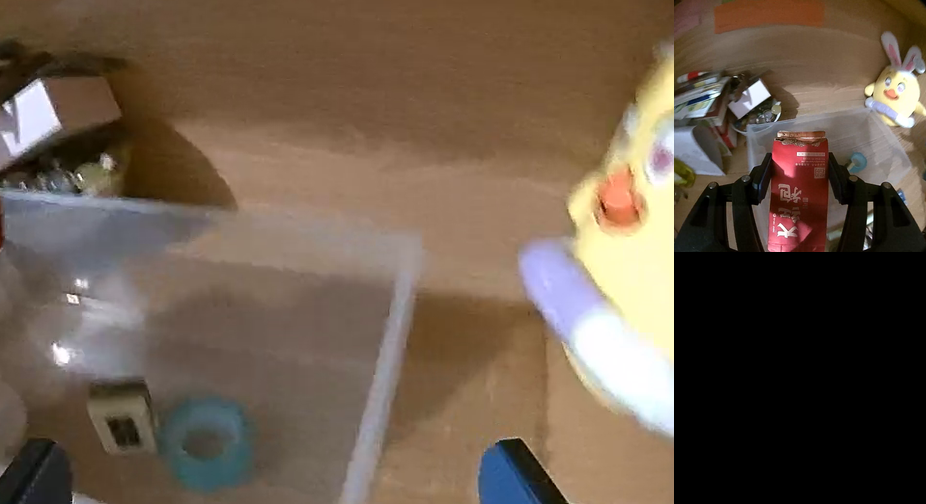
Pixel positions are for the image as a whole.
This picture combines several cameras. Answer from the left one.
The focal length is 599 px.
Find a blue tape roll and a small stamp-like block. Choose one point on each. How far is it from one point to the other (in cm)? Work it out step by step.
Blue tape roll: pixel (207, 440), depth ~ 25.9 cm
Small stamp-like block: pixel (121, 414), depth ~ 24.5 cm
Difference in the image plane ~ 3.8 cm
Depth difference = 25.9 - 24.5 = 1.4 cm
Distance = sqrt(difference in the image plane**2 + depth difference**2) = sqrt(3.8**2 + 1.4**2) = 4.0 cm
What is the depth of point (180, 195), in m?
0.426
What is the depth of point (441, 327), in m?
0.318
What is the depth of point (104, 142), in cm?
38.3
